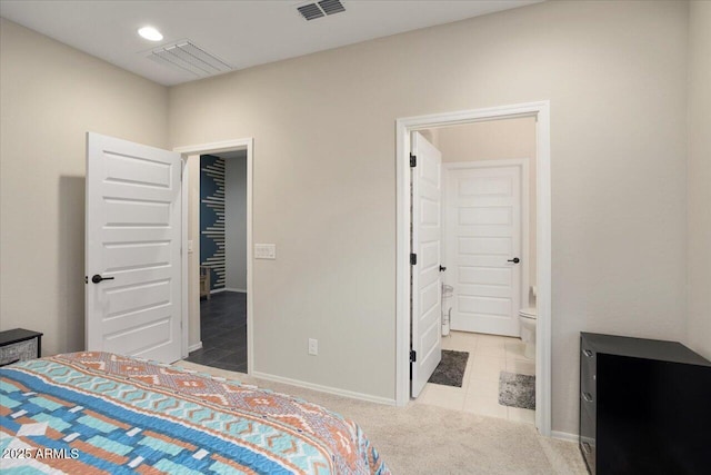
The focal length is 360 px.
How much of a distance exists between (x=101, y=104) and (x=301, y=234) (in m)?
2.08

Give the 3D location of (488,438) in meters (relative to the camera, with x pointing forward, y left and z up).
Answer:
(2.22, -0.83, -1.26)

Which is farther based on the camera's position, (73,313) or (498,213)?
(498,213)

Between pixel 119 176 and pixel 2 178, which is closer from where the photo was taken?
pixel 2 178

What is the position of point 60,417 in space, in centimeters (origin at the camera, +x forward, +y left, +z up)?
(113, 94, -57)

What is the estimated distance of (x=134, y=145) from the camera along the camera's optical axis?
3.05 m

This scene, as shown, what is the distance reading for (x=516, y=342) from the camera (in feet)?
13.7

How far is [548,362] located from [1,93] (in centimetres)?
407

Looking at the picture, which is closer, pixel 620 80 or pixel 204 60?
pixel 620 80

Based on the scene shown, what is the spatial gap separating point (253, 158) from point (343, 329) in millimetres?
1693

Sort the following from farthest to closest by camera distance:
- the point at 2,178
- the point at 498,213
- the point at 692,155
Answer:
1. the point at 498,213
2. the point at 2,178
3. the point at 692,155

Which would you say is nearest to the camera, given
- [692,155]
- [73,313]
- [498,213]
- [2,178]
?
[692,155]

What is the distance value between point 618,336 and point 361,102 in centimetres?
231

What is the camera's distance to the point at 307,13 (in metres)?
2.39

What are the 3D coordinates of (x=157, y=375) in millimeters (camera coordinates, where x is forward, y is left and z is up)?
(1479, 826, -574)

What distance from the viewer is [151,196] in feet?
10.5

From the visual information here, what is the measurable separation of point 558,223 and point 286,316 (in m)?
2.18

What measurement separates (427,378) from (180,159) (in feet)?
10.1

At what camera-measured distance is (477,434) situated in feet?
7.44

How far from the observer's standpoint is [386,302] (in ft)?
8.80

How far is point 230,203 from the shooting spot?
7664 mm

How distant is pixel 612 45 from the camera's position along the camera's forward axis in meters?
2.10

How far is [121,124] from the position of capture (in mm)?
3246
